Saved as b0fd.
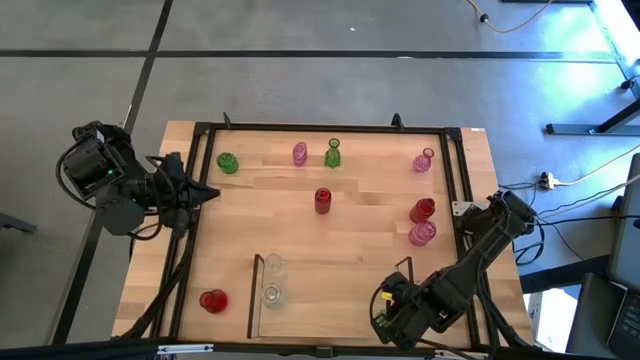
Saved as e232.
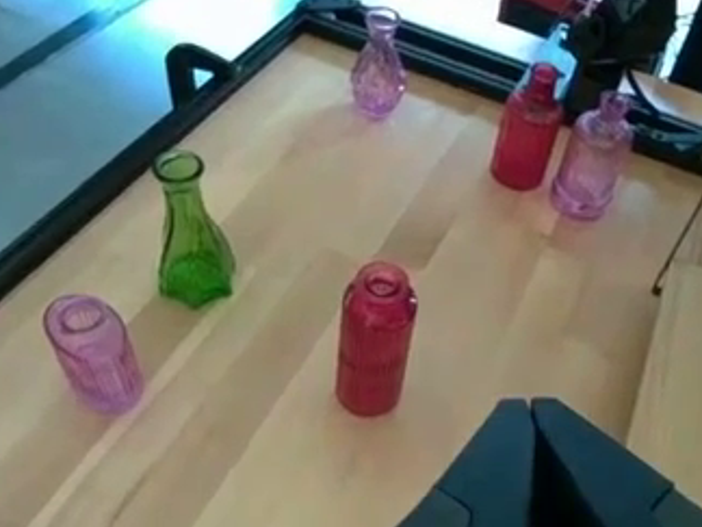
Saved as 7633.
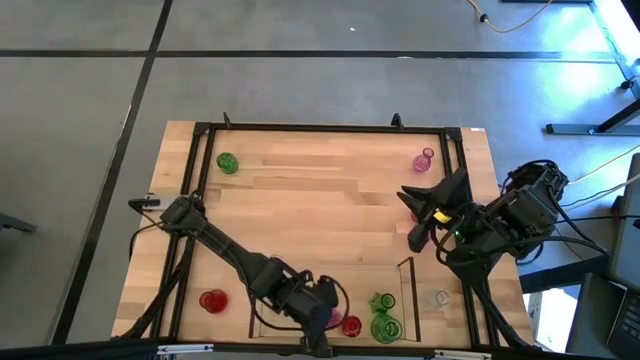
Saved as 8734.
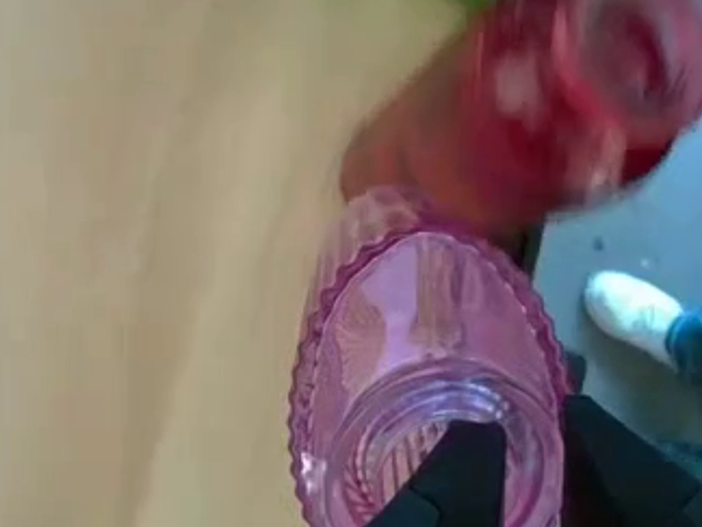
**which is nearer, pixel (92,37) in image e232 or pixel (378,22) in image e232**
pixel (378,22) in image e232

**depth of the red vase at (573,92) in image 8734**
I'd estimate 5.1 inches.

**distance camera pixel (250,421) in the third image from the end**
The depth is 21.3 inches.

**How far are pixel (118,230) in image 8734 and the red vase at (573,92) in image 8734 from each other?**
~5.8 inches

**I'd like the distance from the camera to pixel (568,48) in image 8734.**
I'd say 5.1 inches.

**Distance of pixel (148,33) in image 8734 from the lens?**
Close to 9.1 inches.

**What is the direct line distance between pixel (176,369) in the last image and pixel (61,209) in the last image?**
I'd say 2.3 inches.

